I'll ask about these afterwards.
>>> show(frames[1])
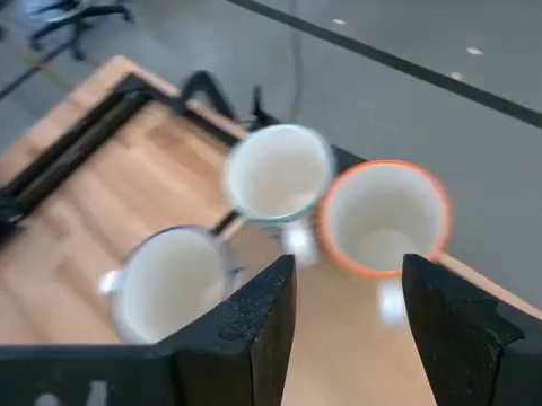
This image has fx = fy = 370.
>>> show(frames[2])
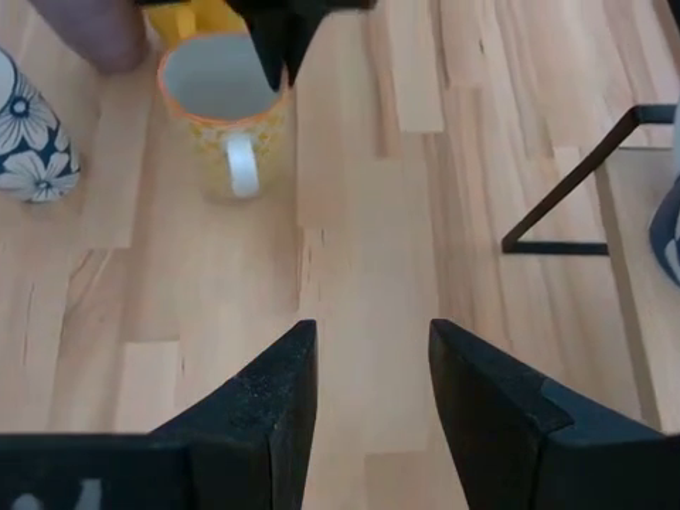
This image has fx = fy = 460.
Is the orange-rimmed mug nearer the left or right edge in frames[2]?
Left

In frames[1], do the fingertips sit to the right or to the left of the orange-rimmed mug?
Left

